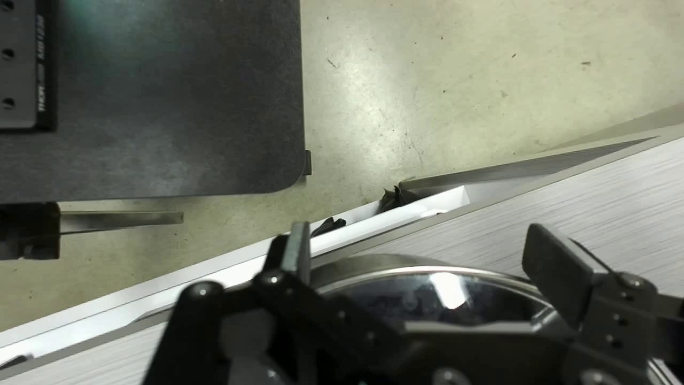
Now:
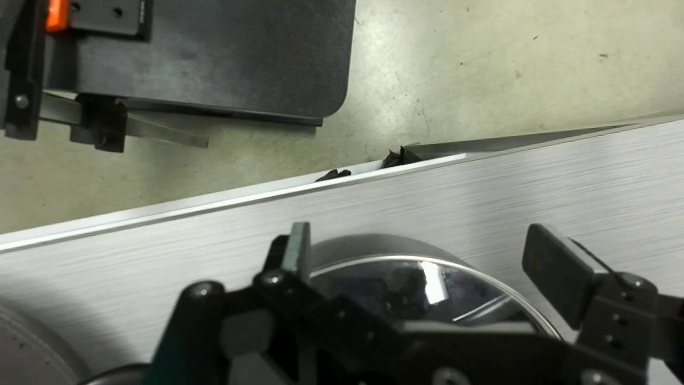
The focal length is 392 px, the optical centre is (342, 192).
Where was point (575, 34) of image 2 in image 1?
[553, 47]
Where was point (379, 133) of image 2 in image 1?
[372, 172]
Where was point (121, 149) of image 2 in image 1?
[56, 254]
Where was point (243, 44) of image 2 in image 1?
[171, 118]
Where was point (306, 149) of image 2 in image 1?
[299, 199]
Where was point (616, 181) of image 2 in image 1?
[648, 210]
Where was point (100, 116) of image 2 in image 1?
[17, 224]
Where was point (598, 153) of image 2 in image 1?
[620, 181]
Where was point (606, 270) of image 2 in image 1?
on the gripper
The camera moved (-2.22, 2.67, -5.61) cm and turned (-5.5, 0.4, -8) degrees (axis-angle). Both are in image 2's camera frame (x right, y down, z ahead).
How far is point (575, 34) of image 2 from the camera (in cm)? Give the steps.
In image 1: (553, 47)
Lens distortion: small
Without the rotation = (553, 47) rotated by (5.5, -0.4, 8) degrees = (579, 36)
Parallax in x = 579 − 575 = 4 px, too small to triangulate
Estimated depth ≈ 142.3 cm
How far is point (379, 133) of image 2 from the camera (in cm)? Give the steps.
In image 1: (372, 172)
Lens distortion: small
Without the rotation = (372, 172) rotated by (5.5, -0.4, 8) degrees = (375, 138)
Parallax in y = 138 − 133 = 5 px, too small to triangulate
Estimated depth ≈ 139.6 cm
